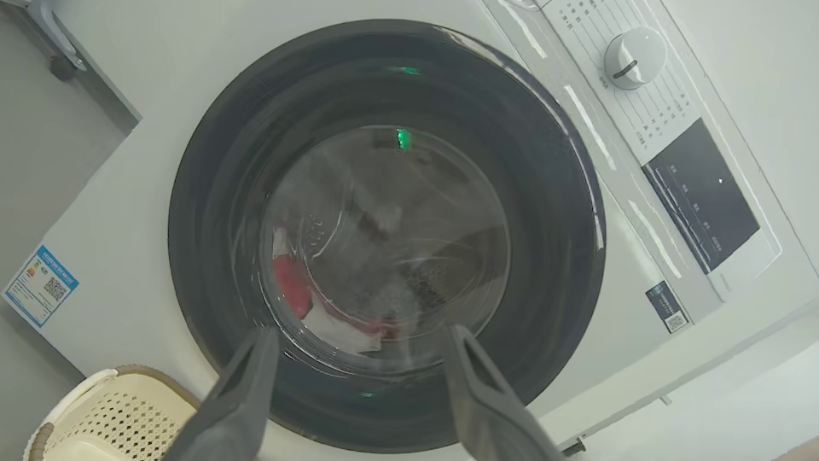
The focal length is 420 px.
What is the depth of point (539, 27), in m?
0.384
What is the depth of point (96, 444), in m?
0.525
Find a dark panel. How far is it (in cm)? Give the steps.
Position in the image: (700, 196)
Endpoints: (671, 215), (732, 177)
Size in the image = sqrt((732 - 671)^2 + (215 - 177)^2) = 72 px
True size ≈ 6.7 cm
Distance = focal length * true size / size in the image = 420 * 6.7 / 72 = 39.1 cm
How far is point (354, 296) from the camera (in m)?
0.552
